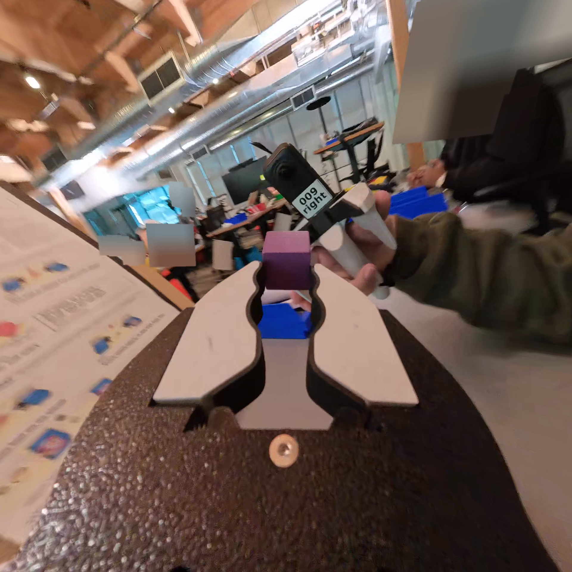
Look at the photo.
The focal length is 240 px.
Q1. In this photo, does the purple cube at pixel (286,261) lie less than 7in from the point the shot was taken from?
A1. Yep

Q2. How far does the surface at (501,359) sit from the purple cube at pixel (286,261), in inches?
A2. Approximately 14.4in

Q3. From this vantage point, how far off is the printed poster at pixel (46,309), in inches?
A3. Approximately 11.9in

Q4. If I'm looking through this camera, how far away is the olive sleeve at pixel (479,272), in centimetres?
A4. Approximately 27.8cm

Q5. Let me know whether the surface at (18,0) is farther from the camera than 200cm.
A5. Yep

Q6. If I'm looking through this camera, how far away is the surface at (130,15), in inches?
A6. Approximately 117.3in

